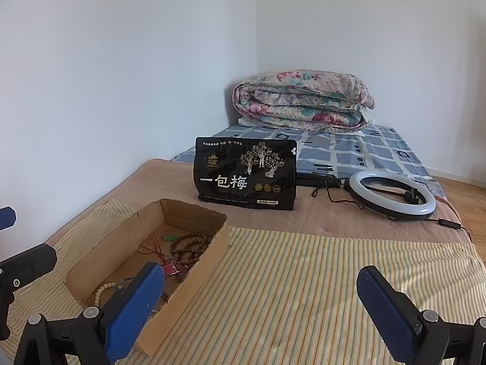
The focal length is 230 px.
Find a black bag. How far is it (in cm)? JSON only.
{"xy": [247, 173], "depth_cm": 51.6}
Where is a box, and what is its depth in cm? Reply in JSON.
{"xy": [116, 258], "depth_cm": 34.5}
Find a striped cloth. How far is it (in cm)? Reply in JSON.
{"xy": [276, 340], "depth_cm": 25.4}
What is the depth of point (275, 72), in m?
1.114
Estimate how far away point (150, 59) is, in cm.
64.0
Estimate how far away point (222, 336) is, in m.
0.258
